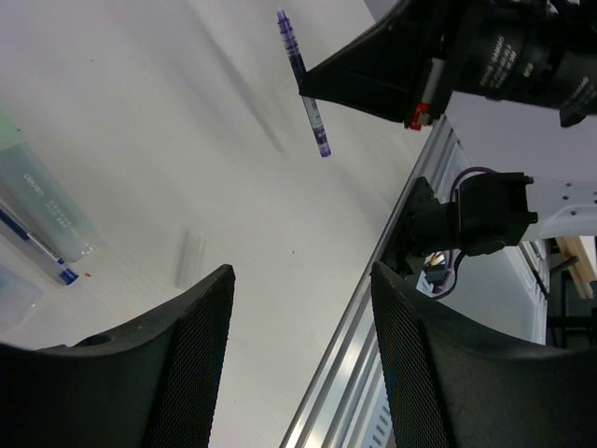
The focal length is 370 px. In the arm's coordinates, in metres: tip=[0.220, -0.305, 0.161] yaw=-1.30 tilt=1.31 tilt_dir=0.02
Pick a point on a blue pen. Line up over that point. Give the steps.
Blue pen: pixel (67, 274)
Where the gripper would land: (156, 304)
Gap right in the picture ≈ -0.058 m
Gap up in the picture ≈ 0.012 m
Picture right, in the arm's axes = (cos(yaw), sin(yaw)) = (cos(-1.30), sin(-1.30)) = (0.267, -0.964)
Picture up, in the arm's axes = (-sin(yaw), cos(yaw)) = (0.964, 0.267)
Move = gap right · picture right + gap up · picture up = -0.058 · (0.267, -0.964) + 0.012 · (0.964, 0.267) = (-0.004, 0.059) m
Target = tip + move = (0.220, -0.305) + (-0.004, 0.059) = (0.216, -0.246) m
Length of the move = √((-0.004)² + 0.059²) = 0.059 m
Lined up already (within 0.02 m)? 0.059 ≥ 0.02, so no
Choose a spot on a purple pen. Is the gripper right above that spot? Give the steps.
Purple pen: pixel (295, 58)
Where the gripper would land: (156, 304)
Gap right in the picture ≈ 0.037 m
Gap up in the picture ≈ 0.168 m
Picture right, in the arm's axes = (cos(yaw), sin(yaw)) = (cos(-1.30), sin(-1.30)) = (0.267, -0.964)
Picture up, in the arm's axes = (-sin(yaw), cos(yaw)) = (0.964, 0.267)
Move = gap right · picture right + gap up · picture up = 0.037 · (0.267, -0.964) + 0.168 · (0.964, 0.267) = (0.172, 0.009) m
Target = tip + move = (0.220, -0.305) + (0.172, 0.009) = (0.392, -0.296) m
Length of the move = √(0.172² + 0.009²) = 0.172 m
Lined up (within 0.02 m)? 0.172 ≥ 0.02, so no
